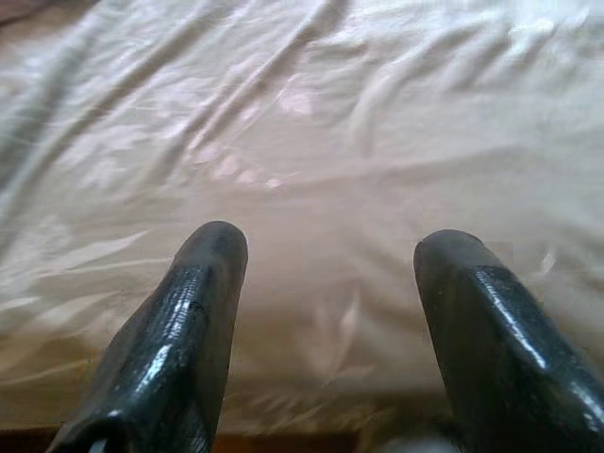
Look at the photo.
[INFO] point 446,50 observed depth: 352 mm
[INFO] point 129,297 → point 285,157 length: 157 mm
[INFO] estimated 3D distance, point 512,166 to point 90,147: 347 mm
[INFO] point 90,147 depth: 330 mm
